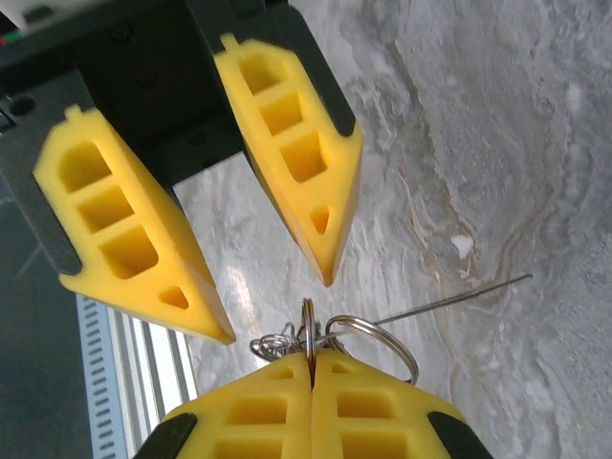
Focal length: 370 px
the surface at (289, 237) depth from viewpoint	15.5 inches
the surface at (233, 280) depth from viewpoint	15.6 inches
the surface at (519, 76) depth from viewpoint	14.8 inches
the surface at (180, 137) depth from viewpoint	5.2 inches
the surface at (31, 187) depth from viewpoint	3.4 inches
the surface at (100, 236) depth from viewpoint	3.3 inches
